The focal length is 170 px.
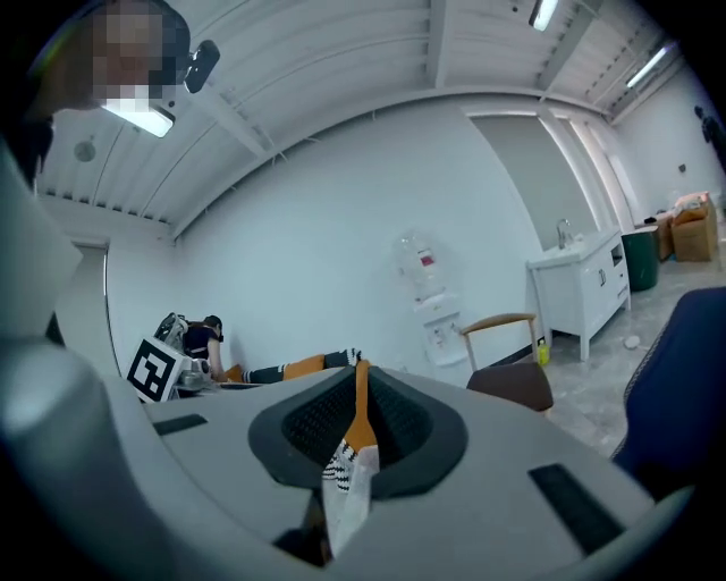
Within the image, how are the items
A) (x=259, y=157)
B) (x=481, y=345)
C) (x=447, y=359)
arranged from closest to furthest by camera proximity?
(x=447, y=359) < (x=481, y=345) < (x=259, y=157)

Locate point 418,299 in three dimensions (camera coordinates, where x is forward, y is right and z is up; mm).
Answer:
(1098, 346, -99)

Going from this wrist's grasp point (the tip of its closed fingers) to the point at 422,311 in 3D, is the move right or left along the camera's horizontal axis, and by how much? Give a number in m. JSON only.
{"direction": "right", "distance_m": 0.350}

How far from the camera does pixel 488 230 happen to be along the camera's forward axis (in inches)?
46.29

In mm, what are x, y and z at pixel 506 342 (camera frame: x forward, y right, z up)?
(1139, 1160, -479)

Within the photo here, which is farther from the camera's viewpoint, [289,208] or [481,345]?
[289,208]

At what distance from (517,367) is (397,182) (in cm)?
149.4

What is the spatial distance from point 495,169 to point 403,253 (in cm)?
125.0

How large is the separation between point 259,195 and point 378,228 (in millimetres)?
1304

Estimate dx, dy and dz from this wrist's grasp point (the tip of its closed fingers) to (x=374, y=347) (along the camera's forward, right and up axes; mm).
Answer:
(1188, 82, -447)

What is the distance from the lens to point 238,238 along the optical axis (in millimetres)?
1522

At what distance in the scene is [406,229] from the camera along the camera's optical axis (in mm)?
1272

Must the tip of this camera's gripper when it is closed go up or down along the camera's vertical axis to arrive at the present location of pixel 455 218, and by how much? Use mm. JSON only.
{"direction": "up", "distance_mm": 569}

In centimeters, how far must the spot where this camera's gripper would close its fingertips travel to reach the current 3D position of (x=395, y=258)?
110.4

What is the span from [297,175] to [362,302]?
1346 mm

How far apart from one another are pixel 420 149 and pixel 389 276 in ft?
3.870

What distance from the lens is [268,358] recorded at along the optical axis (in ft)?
4.685

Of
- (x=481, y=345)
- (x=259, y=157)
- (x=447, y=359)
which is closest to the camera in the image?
(x=447, y=359)

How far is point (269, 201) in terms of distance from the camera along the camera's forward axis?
1471 mm

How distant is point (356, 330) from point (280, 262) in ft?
2.913

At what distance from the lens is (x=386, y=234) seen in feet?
4.244

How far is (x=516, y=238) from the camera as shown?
113.6 centimetres

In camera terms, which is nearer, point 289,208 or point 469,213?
point 469,213

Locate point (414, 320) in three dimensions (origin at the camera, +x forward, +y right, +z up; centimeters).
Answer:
(125.3, 37.2, -27.7)

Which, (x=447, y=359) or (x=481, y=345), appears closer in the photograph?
(x=447, y=359)

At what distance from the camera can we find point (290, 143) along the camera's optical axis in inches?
52.53

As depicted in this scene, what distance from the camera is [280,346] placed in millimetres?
1410
